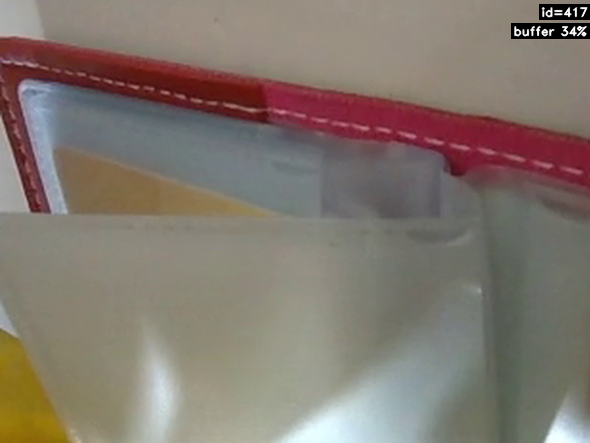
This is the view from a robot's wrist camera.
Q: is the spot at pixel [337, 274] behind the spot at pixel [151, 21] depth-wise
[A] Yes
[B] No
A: B
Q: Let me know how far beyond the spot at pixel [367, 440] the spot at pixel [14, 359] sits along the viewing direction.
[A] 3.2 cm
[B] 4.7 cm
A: A
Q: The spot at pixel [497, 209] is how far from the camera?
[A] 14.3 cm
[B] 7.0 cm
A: B
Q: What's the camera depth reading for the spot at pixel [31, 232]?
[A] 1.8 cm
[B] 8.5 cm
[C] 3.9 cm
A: B
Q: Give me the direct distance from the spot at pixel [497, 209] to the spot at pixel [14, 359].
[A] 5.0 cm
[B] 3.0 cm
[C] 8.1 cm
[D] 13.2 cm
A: C
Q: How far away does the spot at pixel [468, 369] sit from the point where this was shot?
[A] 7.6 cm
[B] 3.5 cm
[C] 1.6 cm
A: A
